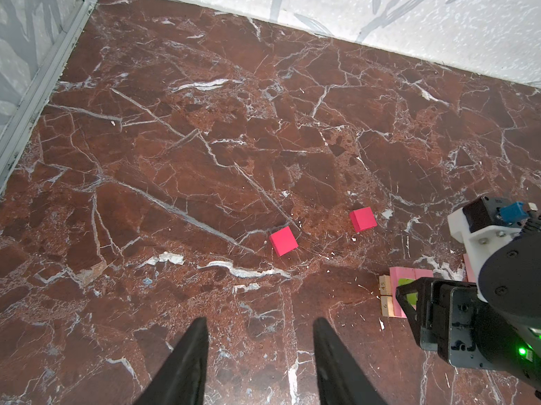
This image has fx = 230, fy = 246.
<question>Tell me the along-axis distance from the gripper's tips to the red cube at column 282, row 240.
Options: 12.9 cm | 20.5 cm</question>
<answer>20.5 cm</answer>
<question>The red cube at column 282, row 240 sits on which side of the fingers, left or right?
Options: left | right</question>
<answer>right</answer>
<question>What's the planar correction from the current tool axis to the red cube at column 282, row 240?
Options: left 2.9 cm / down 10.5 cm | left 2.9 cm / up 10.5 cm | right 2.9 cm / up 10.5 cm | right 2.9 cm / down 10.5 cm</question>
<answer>right 2.9 cm / down 10.5 cm</answer>
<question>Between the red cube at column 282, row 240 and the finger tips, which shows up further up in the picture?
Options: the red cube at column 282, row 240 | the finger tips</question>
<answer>the red cube at column 282, row 240</answer>
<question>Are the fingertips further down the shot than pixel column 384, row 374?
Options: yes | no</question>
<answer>no</answer>
